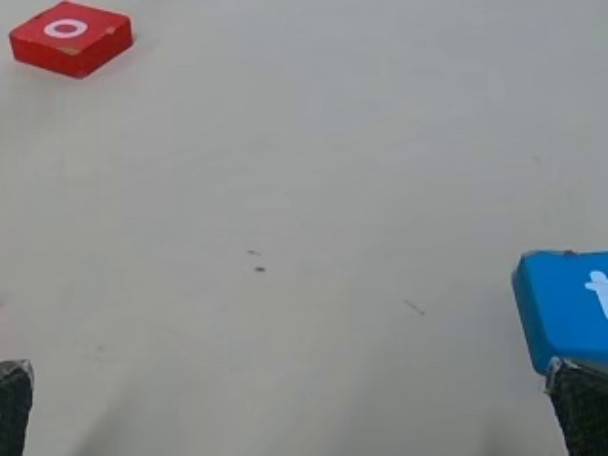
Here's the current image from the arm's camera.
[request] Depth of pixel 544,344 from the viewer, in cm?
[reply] 14.4 centimetres
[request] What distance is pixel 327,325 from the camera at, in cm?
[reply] 15.4 centimetres
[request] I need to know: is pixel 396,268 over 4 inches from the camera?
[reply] Yes
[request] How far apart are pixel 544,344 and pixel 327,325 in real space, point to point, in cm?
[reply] 4.1 centimetres
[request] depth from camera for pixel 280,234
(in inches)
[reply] 6.9 inches
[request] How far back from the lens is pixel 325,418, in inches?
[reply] 5.3 inches
